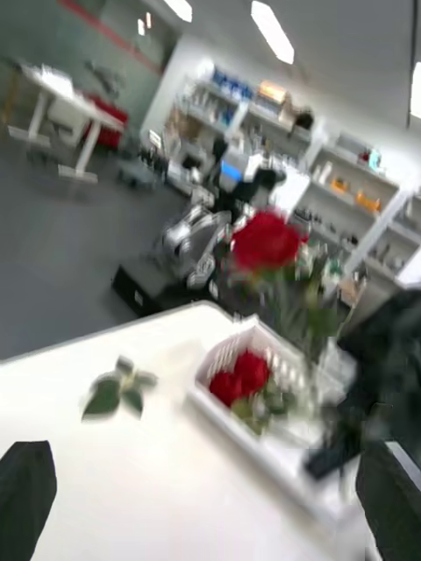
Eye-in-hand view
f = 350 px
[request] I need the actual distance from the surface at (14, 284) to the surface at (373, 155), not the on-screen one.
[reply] 5.284 m
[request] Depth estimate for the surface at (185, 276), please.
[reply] 2.502 m
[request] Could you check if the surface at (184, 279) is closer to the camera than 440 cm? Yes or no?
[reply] Yes
